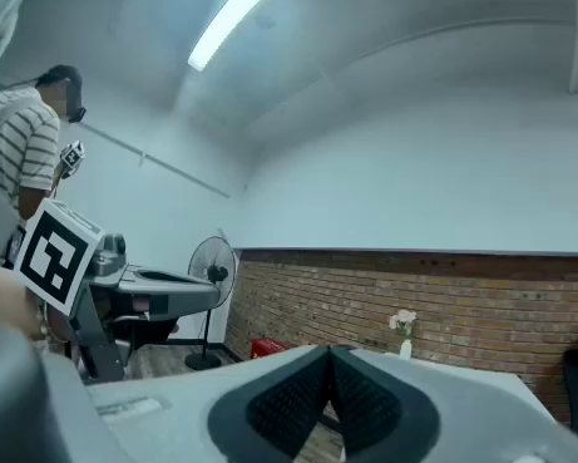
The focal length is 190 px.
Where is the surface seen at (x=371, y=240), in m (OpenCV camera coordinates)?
(0.570, 0.056, 1.223)

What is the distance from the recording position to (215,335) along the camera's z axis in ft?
7.719

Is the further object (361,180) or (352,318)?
(361,180)

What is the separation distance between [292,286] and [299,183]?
1101mm

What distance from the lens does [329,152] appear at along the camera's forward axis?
6.280 ft

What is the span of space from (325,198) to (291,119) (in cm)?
151.2

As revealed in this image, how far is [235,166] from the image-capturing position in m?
2.920

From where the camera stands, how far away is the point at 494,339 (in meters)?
0.547

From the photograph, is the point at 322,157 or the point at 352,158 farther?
the point at 322,157

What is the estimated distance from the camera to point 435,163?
105.1 cm

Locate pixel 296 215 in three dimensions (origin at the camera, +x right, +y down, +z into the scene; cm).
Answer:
(7.3, -16.5, 191.4)

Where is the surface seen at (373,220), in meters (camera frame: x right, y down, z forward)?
(0.599, -0.090, 1.272)

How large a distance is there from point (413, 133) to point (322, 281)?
1.479m

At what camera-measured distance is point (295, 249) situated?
180.3 centimetres

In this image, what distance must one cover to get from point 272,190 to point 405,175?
1625mm

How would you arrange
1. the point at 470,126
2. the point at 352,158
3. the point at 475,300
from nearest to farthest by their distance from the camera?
1. the point at 475,300
2. the point at 470,126
3. the point at 352,158

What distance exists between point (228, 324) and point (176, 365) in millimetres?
888

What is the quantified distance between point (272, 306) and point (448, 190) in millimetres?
1872

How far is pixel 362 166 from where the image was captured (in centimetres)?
152.2

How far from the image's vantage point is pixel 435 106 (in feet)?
3.855

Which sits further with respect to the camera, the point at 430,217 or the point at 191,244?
the point at 191,244

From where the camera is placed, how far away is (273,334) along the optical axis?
1.757 meters

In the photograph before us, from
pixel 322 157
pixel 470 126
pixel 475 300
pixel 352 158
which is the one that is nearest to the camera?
pixel 475 300
